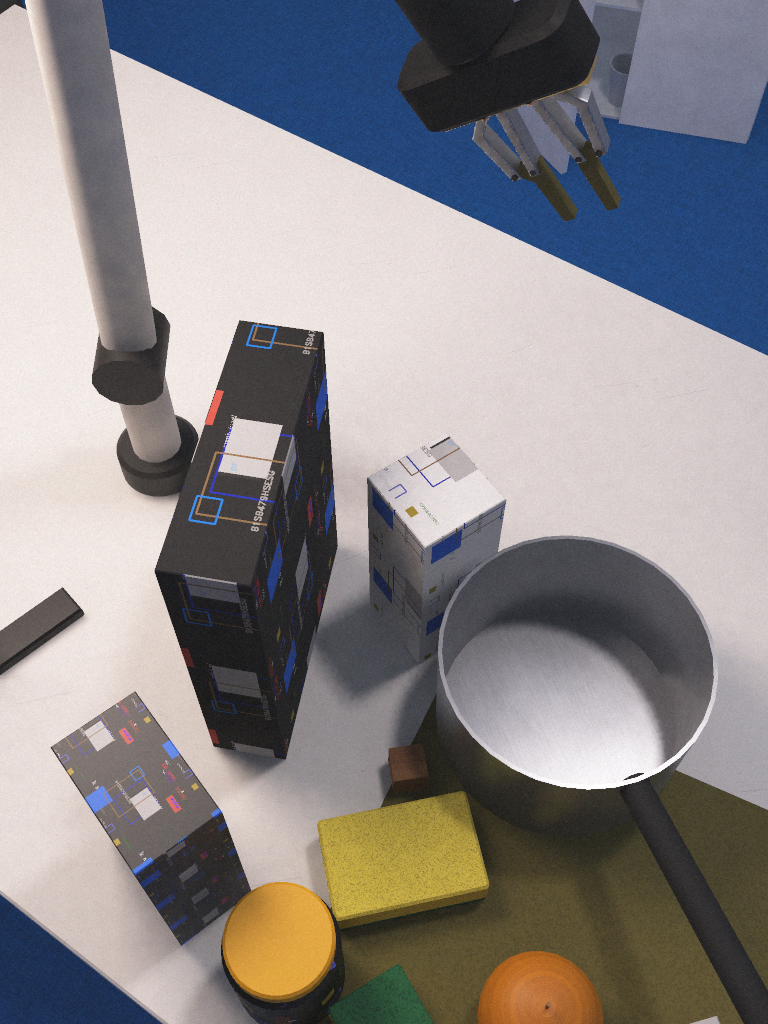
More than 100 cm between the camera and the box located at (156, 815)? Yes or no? No.
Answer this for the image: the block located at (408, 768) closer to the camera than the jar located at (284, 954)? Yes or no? No.
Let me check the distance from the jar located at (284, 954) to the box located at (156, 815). Approx. 12.2 cm.
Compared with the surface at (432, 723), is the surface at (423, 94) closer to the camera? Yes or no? Yes.
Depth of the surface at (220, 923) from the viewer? Approx. 83.6 cm.
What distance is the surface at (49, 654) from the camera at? Approx. 95.3 cm.
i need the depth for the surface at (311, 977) Approx. 70.8 cm.
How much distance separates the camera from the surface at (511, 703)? Approx. 92.3 cm.
